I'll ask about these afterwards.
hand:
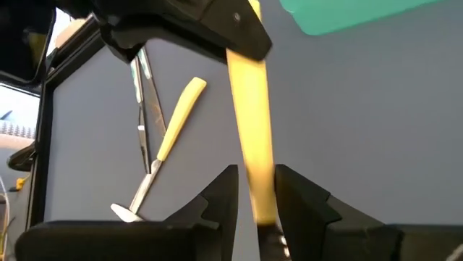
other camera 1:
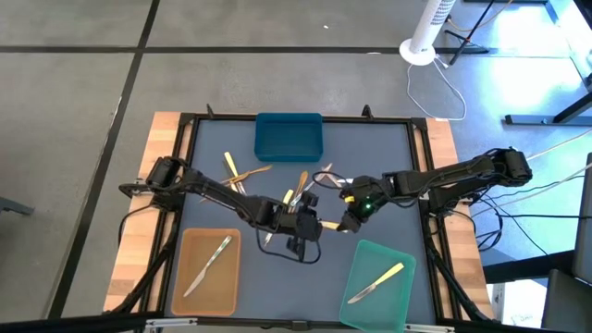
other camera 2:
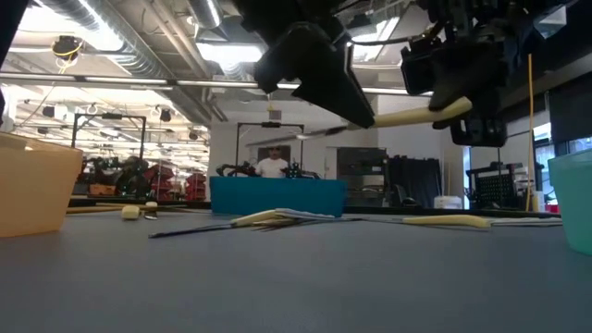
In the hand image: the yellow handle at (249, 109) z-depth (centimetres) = 10.3
